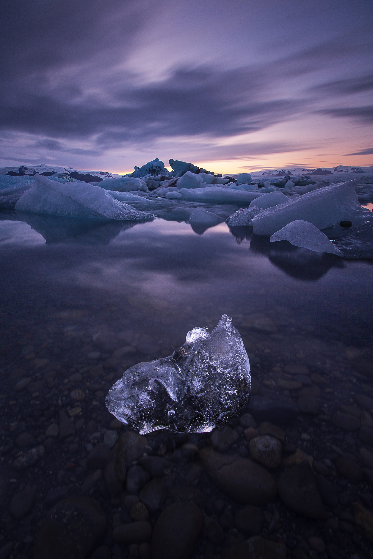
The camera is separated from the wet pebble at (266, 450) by 677 millimeters.
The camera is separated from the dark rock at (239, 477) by 629 millimeters.
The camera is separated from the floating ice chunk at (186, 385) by 804 millimeters.
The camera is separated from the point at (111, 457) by 670 millimeters.
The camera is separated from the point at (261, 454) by 672 millimeters.
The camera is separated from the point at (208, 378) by 813 millimeters.
